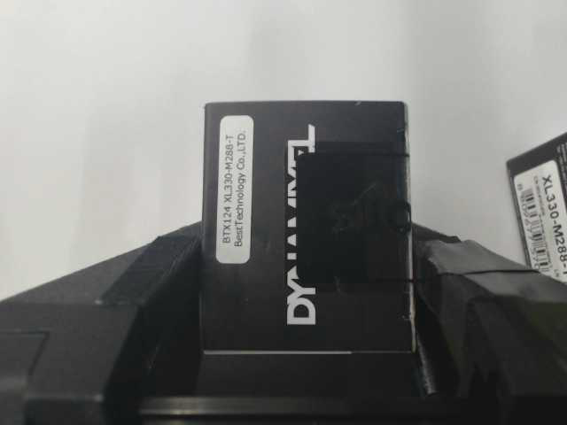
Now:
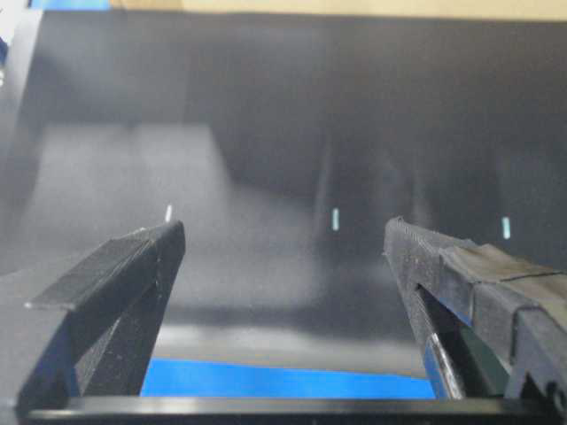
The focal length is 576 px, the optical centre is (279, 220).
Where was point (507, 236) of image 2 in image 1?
out of view
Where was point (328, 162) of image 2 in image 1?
out of view
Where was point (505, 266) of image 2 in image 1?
on the gripper
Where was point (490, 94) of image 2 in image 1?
out of view
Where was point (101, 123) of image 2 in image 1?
out of view
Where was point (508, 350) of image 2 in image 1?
on the gripper
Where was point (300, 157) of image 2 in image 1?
out of view
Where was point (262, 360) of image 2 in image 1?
out of view
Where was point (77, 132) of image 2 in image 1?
out of view
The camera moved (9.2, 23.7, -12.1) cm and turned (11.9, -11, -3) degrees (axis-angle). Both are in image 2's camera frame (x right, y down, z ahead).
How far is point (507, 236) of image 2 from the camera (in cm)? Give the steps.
In image 1: out of view, so can't triangulate
Estimated depth ~ 33.5 cm
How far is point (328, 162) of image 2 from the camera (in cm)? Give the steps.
In image 1: out of view, so can't triangulate
Estimated depth ~ 35.4 cm
